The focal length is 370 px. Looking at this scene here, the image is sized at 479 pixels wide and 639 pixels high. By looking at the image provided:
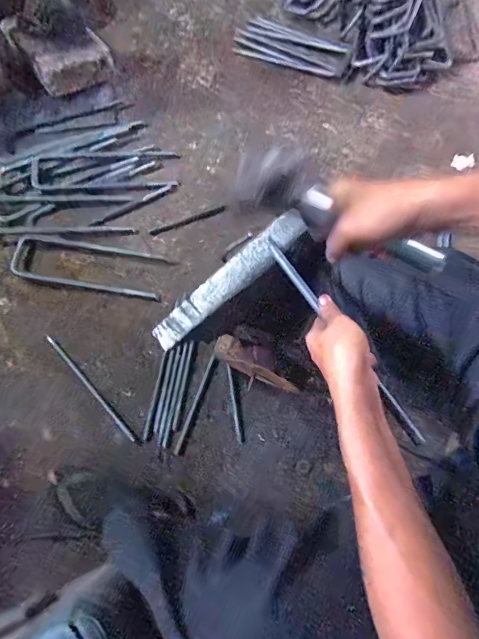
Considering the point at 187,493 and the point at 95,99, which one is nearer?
the point at 187,493

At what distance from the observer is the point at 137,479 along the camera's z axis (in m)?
0.692

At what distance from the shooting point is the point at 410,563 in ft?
0.904

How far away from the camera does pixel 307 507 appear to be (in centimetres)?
67.6

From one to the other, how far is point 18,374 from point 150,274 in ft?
1.144

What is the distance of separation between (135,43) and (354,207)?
112.4cm

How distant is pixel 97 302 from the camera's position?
84.9 cm

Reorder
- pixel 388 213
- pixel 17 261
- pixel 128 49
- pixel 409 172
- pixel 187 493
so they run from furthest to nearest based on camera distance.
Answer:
pixel 128 49 → pixel 409 172 → pixel 17 261 → pixel 187 493 → pixel 388 213

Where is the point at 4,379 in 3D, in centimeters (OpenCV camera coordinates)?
(-49.3, 12.7, 78.7)

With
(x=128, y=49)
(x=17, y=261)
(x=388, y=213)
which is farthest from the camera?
(x=128, y=49)

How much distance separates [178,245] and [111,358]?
307 mm

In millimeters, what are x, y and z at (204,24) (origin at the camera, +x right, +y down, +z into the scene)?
(-108, -921, 1162)

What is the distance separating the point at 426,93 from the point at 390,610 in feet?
3.896

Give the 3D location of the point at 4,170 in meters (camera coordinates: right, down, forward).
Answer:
(-0.603, -0.382, 0.968)

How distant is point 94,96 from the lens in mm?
1032

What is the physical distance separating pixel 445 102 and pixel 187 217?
2.571 feet

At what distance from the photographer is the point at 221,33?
3.773ft

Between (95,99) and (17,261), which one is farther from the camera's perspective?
(95,99)

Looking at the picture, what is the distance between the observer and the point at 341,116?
1.020 metres

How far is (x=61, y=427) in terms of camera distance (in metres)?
0.732

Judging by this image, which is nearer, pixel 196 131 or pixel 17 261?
pixel 17 261

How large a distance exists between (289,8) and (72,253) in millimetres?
1022

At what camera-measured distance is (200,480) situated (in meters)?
0.704
